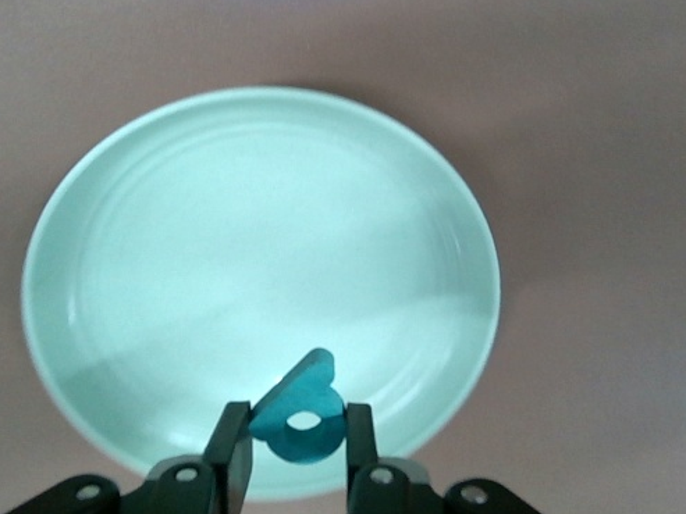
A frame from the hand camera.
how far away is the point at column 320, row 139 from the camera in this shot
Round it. 21 centimetres
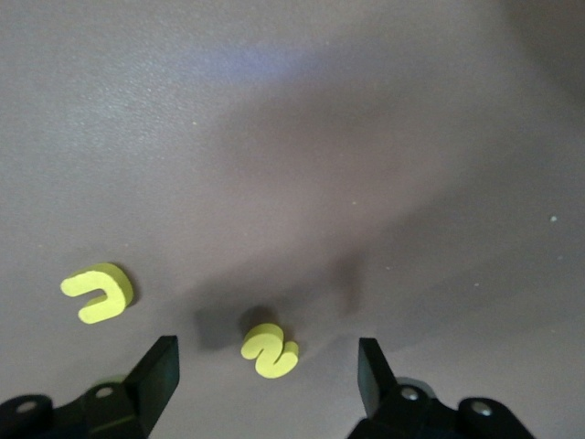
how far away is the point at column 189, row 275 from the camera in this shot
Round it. 15 centimetres
